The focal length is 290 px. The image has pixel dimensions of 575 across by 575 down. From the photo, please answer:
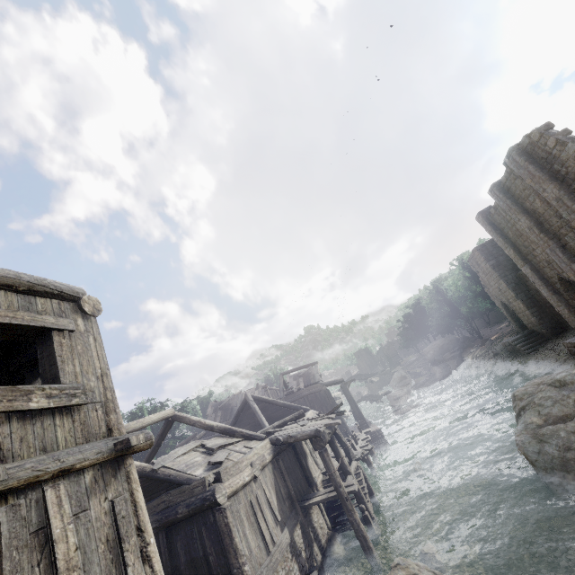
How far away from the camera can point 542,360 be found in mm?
24203

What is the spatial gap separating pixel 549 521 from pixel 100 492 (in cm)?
1355

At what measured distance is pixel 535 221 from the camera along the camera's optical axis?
65.9 feet

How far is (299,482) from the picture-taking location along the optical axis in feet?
45.1

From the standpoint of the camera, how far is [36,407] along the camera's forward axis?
12.2ft

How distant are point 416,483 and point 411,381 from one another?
120ft

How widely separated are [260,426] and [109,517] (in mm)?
20359

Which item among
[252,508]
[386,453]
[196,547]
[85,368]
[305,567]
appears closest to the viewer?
[85,368]

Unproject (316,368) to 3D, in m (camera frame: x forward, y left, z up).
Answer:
(34.62, -3.52, -9.79)

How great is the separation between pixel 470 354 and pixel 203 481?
47.4 meters

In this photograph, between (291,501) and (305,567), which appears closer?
(305,567)

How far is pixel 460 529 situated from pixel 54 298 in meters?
15.4

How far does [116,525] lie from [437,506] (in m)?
14.9

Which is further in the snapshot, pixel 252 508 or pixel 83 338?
pixel 252 508

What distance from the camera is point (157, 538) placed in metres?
8.78

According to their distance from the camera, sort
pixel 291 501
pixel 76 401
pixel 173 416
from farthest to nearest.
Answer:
pixel 173 416
pixel 291 501
pixel 76 401

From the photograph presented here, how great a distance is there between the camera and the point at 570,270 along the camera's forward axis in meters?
19.2

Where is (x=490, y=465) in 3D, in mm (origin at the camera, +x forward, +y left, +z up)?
(14523, -10234, -9009)

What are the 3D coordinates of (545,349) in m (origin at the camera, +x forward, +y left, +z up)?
(25.75, -23.13, -5.51)

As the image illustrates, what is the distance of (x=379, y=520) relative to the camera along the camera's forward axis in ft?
46.1

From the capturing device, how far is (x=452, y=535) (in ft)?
36.4

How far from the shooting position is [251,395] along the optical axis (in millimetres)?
23219

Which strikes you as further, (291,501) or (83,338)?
(291,501)
